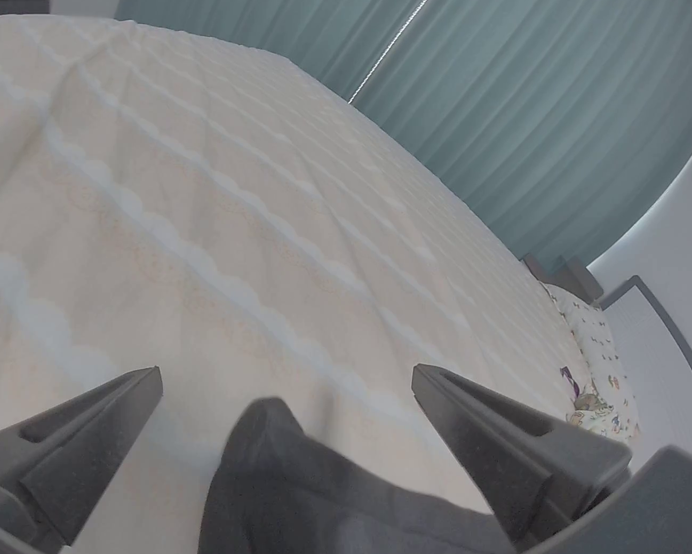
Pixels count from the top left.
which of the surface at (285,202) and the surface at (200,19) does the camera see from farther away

The surface at (200,19).

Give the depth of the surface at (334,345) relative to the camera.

About 17 centimeters.

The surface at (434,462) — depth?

About 17 centimeters.

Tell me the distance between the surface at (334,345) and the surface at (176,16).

About 190 centimeters.

